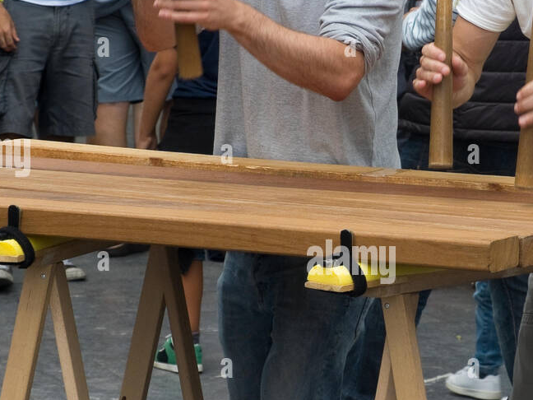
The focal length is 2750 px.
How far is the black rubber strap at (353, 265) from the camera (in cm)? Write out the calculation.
Endpoints: (345, 229), (360, 296)
True size ≈ 11.2 cm
Apparent size = sqrt((360 - 345)^2 + (296 - 229)^2) = 69 px
Distance from the camera = focal length * true size / apparent size = 2750 * 11.2 / 69 = 446.4 cm
